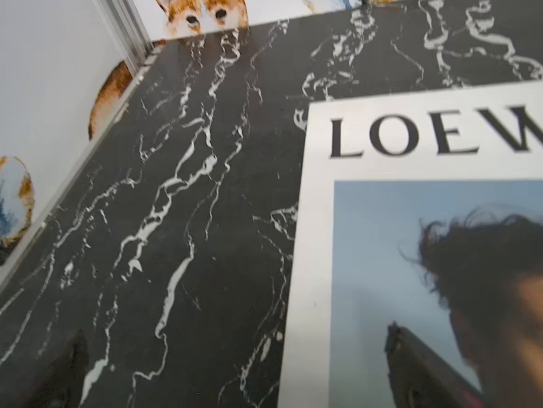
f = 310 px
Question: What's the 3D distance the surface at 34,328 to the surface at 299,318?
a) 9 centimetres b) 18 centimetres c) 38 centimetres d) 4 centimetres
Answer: b

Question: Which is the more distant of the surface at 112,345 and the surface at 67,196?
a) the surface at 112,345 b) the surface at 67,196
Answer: b

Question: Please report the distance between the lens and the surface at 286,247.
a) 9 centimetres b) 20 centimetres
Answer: b

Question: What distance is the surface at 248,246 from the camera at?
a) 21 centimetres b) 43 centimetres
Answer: a

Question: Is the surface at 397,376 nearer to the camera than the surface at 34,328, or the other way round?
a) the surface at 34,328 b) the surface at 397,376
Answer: b

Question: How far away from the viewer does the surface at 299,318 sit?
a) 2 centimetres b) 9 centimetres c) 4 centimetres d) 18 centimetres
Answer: d

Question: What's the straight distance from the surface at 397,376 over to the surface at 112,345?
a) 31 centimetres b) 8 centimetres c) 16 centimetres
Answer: c

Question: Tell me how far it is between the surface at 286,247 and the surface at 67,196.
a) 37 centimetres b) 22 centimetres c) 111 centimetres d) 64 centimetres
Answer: b

